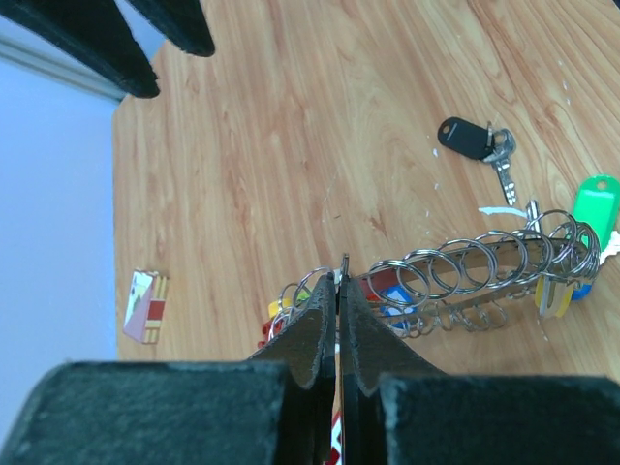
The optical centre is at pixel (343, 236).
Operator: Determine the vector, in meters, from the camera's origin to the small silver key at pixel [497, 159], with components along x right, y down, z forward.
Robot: (0.103, -0.052, 0.281)
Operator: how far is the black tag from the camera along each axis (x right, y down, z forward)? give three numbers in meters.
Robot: (0.086, -0.070, 0.296)
